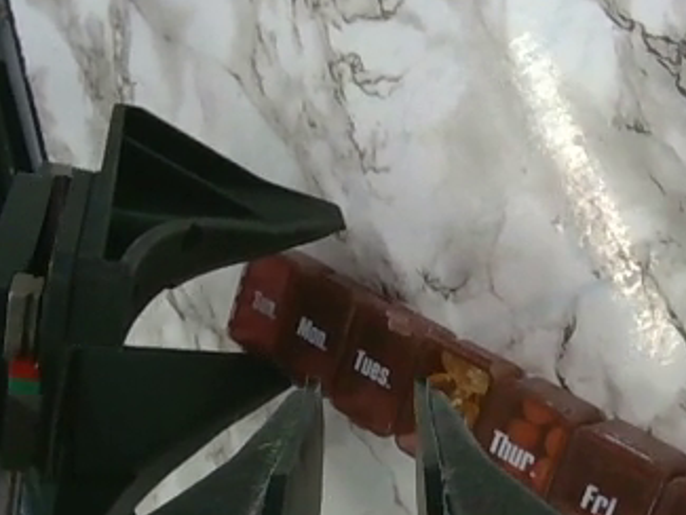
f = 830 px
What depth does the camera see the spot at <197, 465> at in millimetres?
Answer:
366 mm.
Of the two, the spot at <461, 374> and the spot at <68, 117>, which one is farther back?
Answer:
The spot at <68, 117>.
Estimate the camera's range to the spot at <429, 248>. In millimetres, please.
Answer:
286 mm.
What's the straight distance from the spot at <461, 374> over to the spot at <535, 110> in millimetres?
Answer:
86 mm.
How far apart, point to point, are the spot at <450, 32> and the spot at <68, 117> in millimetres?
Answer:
238 mm.
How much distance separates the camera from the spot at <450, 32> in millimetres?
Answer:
283 mm.
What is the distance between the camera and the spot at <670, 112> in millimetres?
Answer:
231 mm.
